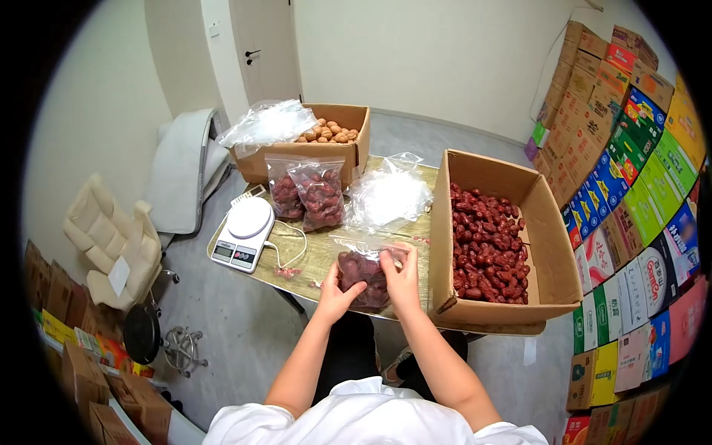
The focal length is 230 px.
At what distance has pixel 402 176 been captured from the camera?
67.2 centimetres

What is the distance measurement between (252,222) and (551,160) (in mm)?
2484

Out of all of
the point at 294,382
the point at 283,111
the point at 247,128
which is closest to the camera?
the point at 294,382

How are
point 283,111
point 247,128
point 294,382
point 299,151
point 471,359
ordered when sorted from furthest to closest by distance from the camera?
1. point 471,359
2. point 283,111
3. point 247,128
4. point 299,151
5. point 294,382

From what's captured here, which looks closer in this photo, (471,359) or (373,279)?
(373,279)

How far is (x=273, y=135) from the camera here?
0.559 m

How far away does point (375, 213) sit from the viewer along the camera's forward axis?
1.992 ft

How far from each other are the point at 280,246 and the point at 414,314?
0.390 metres

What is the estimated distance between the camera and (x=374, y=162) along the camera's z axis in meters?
0.772

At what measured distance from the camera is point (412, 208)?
0.595 metres

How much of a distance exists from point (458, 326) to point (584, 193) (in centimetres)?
170.7

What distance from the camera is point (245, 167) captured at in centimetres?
60.6

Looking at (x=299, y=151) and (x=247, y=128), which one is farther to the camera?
(x=247, y=128)

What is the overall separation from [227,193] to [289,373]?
1899mm

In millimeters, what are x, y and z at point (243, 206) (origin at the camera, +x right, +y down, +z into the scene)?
(-372, -56, 611)

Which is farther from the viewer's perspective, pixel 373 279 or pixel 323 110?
pixel 323 110

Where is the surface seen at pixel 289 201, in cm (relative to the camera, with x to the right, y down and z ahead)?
(-20.5, -6.2, 57.0)

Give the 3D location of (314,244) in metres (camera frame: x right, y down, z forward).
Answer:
(-0.137, 0.052, 0.580)

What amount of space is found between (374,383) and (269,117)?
2.705 ft

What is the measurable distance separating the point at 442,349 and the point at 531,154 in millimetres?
2722

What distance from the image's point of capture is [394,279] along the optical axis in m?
0.372

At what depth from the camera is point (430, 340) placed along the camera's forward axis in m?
0.326

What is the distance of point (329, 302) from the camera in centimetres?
39.9
